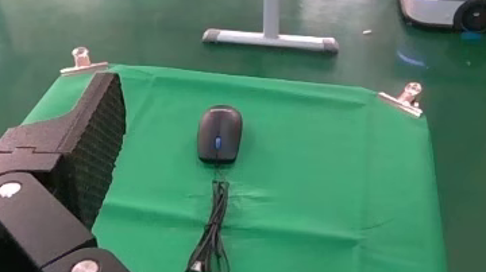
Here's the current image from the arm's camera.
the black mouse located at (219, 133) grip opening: 0.059 m
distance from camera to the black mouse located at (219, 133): 0.800 m
